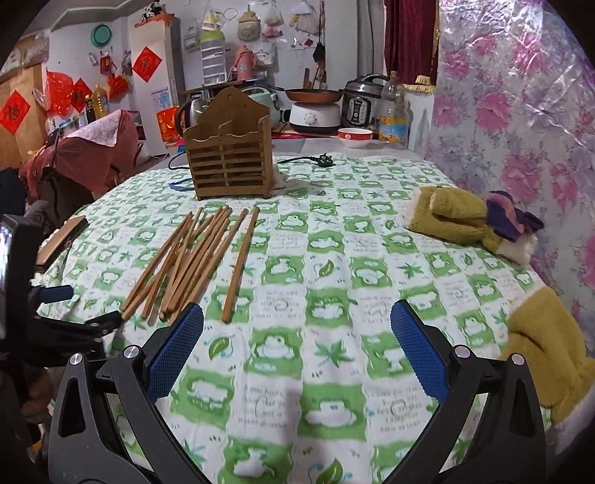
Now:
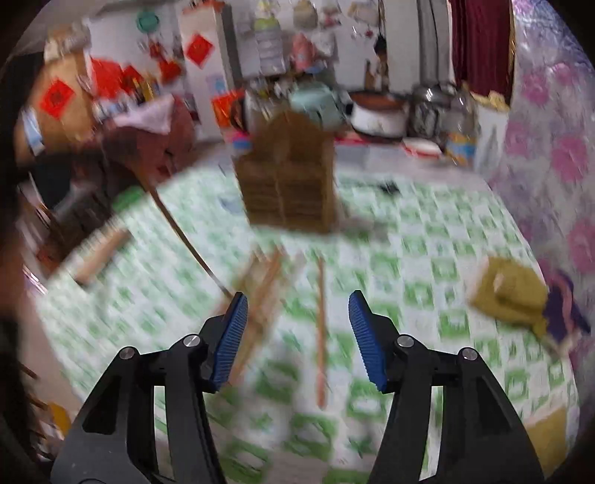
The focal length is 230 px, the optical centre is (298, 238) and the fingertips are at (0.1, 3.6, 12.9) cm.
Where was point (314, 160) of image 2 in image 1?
[253, 129]
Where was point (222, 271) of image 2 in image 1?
[171, 228]
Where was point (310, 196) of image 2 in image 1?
[251, 162]
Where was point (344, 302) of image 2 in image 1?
[287, 233]
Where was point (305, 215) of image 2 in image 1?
[247, 181]
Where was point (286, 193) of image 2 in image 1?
[229, 161]
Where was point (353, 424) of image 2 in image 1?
[318, 330]
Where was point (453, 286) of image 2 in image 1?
[391, 218]
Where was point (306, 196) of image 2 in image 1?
[247, 163]
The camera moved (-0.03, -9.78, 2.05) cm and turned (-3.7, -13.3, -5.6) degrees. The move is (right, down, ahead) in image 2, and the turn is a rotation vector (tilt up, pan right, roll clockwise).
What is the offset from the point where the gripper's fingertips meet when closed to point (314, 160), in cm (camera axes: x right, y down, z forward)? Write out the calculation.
In image 1: (253, 129)
Lens distortion: too large to triangulate
Depth: about 34.3 cm
Right of the camera: about 2.5 cm
Down from the camera: about -12.1 cm
Offset = (right, down, depth) - fingertips = (2.5, -12.1, 34.3) - (0.1, 3.6, 12.9) = (2.4, -15.7, 21.4) cm
Between the fingers? no
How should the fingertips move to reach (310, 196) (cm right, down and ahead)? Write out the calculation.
In image 1: (251, 162)
Lens distortion: too large to triangulate
Depth: about 32.8 cm
Right of the camera = (x - centre x) * depth / focal length = (310 - 298) * 32.8 / 230 = 1.7 cm
Down from the camera = (y - centre y) * depth / focal length = (196 - 238) * 32.8 / 230 = -6.0 cm
Offset = (right, down, depth) - fingertips = (1.7, -6.0, 32.8) - (0.1, 3.6, 12.9) = (1.6, -9.6, 19.9) cm
Between the fingers? no
